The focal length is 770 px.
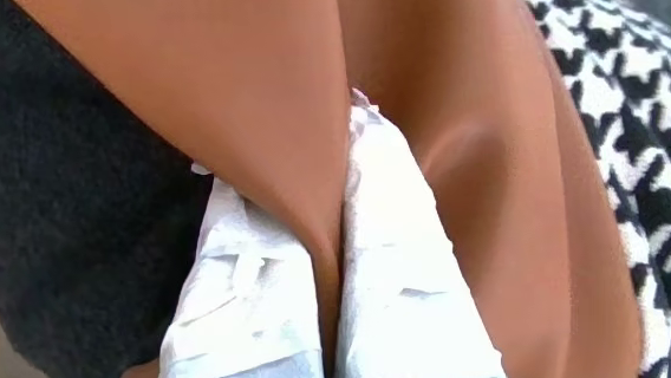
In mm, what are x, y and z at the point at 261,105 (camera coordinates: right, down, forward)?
(-11, -12, 112)

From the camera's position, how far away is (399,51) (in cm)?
14.2

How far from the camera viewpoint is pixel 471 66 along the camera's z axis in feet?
0.460

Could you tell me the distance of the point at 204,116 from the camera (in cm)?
11.2

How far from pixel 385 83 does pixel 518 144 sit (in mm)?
26

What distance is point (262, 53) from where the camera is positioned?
11.3cm

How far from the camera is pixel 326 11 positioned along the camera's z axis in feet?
0.385

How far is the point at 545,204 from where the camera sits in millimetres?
154

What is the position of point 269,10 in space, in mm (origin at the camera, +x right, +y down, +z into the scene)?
(-10, -27, 114)

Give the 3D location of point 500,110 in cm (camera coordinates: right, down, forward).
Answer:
(2.9, -1.4, 14.2)

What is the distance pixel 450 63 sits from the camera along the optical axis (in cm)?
14.0

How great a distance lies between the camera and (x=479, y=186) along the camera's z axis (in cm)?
14.3

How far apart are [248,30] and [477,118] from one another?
0.048 metres

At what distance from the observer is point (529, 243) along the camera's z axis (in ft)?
0.491
